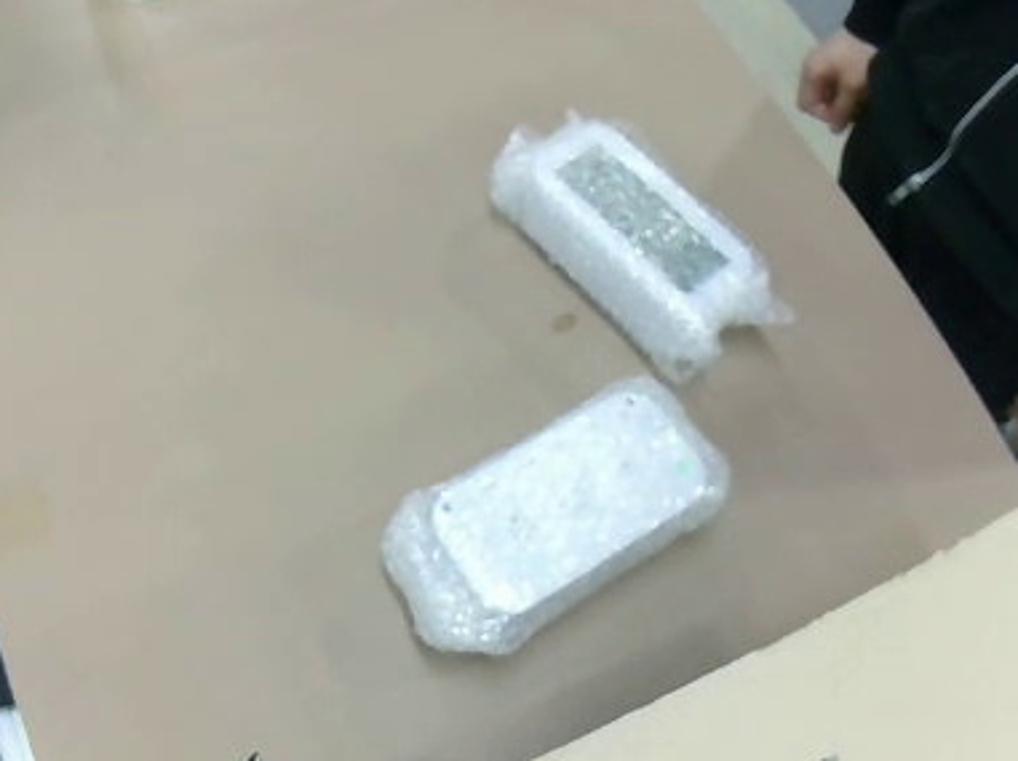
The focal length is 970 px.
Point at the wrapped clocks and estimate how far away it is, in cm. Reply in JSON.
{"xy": [559, 516], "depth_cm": 45.8}
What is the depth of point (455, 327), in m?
0.550
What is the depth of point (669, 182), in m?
0.545
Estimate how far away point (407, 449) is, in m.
0.520
